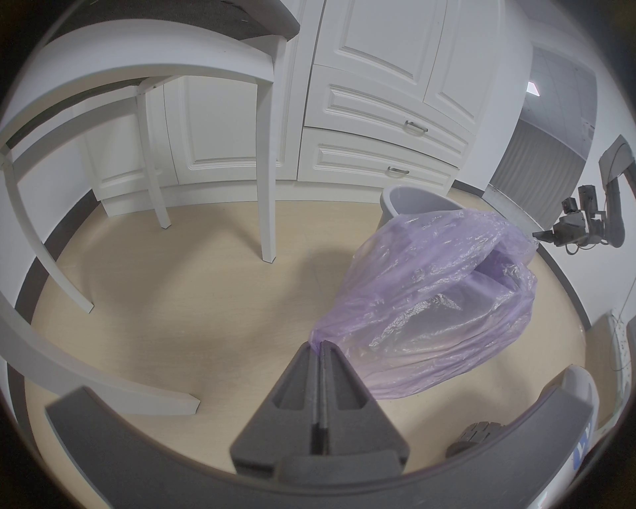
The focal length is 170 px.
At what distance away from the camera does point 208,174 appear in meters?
0.456

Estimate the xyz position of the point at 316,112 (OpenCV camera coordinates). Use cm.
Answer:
(-0.2, -41.1, 40.8)

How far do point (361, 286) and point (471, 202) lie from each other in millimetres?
1921

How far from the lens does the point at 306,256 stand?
1.418 feet

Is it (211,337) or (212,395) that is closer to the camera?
(212,395)

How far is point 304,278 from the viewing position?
0.384m

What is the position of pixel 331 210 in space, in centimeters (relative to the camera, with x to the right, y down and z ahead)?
(5.1, -16.6, 61.9)

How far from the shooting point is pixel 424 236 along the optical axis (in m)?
0.122

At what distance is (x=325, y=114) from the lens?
415 mm

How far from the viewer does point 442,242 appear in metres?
0.116

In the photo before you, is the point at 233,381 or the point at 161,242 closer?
the point at 233,381

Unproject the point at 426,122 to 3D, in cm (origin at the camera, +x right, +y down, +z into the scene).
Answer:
(40.3, -49.1, 46.6)

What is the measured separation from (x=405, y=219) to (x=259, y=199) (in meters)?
0.242

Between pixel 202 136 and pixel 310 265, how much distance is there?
0.480 metres

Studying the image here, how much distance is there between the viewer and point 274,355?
26.0cm

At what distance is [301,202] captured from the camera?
624mm

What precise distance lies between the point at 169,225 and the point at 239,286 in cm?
34.6

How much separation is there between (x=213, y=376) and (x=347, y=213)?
605 mm

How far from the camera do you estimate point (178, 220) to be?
1.489 ft

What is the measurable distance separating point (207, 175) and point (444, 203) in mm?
631

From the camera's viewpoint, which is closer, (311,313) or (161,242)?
(311,313)

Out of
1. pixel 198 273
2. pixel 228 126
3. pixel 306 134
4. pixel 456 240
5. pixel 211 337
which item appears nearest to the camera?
pixel 456 240

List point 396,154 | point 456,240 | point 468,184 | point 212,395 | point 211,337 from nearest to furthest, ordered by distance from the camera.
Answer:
point 456,240, point 212,395, point 211,337, point 396,154, point 468,184
